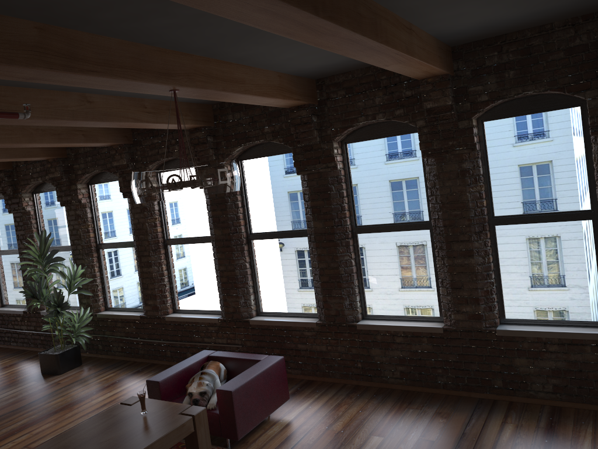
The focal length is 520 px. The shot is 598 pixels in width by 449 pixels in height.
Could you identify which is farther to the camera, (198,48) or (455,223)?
(455,223)

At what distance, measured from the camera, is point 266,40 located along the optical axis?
3822 millimetres

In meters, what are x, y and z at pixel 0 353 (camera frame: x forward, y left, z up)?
(9.01, 5.20, -2.66)

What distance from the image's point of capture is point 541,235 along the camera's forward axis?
4.81 metres

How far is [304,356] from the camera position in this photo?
609 centimetres

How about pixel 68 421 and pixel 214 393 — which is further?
pixel 68 421

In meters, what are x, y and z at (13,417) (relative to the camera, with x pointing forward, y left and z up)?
(6.06, 3.34, -2.54)

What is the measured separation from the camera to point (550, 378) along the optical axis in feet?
15.5

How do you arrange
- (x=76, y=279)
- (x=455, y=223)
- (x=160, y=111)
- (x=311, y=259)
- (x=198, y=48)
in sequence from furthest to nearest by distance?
1. (x=76, y=279)
2. (x=311, y=259)
3. (x=160, y=111)
4. (x=455, y=223)
5. (x=198, y=48)

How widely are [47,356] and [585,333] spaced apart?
6884 mm

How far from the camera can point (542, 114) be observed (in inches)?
186

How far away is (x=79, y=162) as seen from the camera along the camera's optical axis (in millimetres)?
7769

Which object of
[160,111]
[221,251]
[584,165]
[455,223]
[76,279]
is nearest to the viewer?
[584,165]

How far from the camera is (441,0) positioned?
3407 millimetres

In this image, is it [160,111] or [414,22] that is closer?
[414,22]

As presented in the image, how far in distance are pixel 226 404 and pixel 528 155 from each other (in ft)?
11.7

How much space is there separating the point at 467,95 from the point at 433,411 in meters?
2.99

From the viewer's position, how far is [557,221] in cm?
472

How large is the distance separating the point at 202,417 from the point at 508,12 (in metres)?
4.02

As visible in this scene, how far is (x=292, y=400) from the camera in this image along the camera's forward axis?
218 inches

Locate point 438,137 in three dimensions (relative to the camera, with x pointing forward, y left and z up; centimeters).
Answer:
(499, -134, 61)

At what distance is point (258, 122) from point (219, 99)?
4.95ft

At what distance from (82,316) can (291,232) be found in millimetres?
3794
